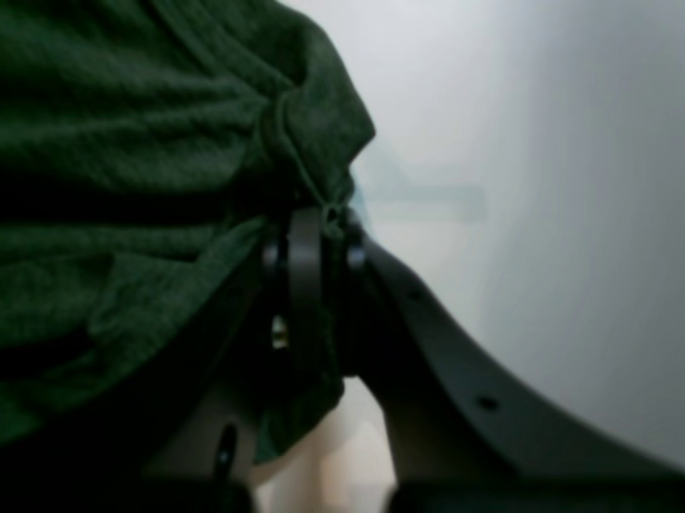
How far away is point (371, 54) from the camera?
13.3 cm

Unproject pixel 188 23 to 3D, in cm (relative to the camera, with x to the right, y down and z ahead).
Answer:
(-4.5, -6.9, 11.3)

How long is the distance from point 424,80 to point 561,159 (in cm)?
5.6

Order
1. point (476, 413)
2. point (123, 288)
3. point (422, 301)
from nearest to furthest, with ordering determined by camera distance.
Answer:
point (476, 413)
point (422, 301)
point (123, 288)

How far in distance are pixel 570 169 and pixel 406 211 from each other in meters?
0.06

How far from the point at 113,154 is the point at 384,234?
0.09m

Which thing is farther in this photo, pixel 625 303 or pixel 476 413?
pixel 625 303

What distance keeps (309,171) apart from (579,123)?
10.3 centimetres

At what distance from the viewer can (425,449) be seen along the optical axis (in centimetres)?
6.7

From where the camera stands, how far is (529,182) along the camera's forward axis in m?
0.14

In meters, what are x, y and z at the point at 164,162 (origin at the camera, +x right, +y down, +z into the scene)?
(-0.052, -0.027, 0.111)

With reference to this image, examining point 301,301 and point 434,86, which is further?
point 434,86

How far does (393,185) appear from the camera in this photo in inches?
5.32

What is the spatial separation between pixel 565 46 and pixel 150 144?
0.469 ft

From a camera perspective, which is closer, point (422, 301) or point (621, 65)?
point (422, 301)

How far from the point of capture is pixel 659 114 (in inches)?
5.70

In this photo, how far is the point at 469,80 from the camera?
137mm

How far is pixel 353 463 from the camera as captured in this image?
136mm

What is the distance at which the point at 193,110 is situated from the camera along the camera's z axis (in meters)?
0.11

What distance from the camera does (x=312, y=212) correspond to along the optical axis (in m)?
0.10

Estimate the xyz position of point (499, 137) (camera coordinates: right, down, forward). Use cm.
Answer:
(5.5, -4.1, 13.9)

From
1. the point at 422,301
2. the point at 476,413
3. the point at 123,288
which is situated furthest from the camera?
the point at 123,288

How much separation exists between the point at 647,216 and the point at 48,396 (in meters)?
0.21
